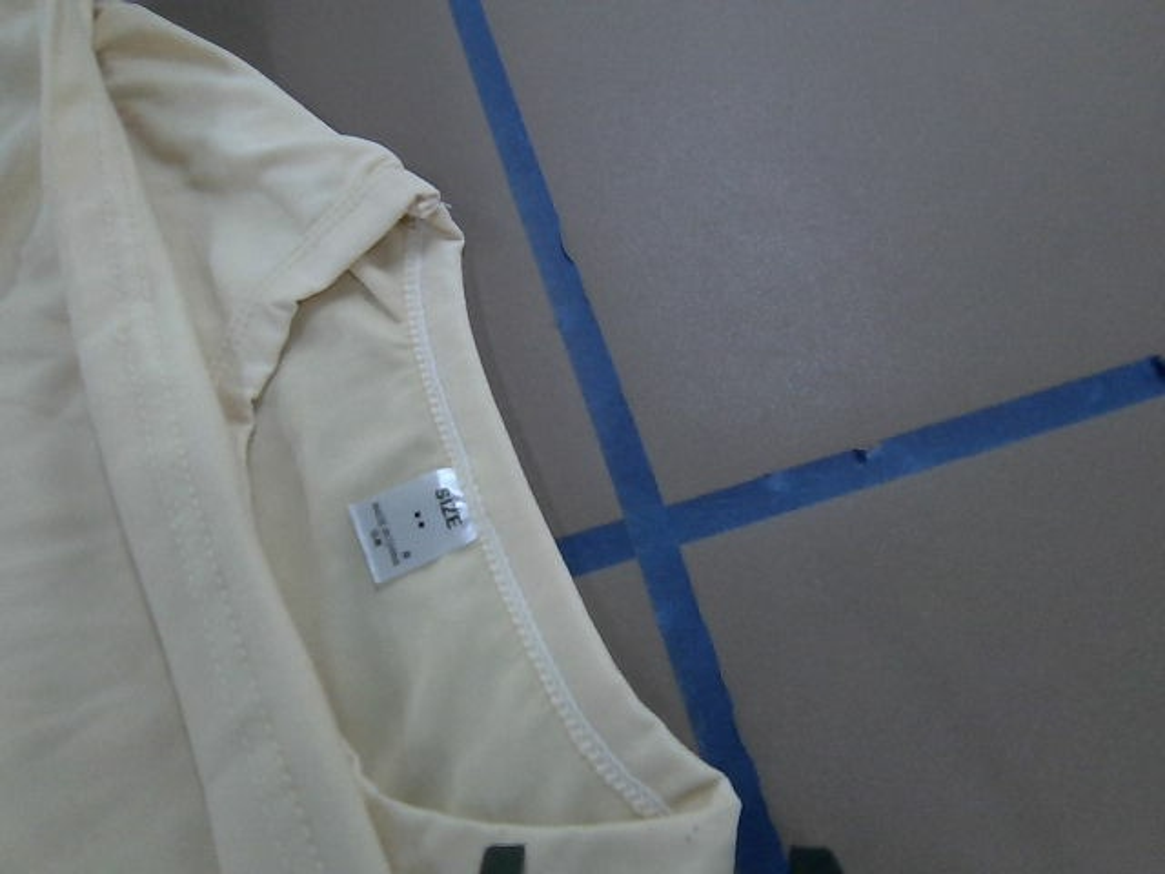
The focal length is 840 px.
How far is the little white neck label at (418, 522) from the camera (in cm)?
19.5
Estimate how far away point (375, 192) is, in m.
0.235
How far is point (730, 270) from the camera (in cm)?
21.9
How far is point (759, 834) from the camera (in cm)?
16.5
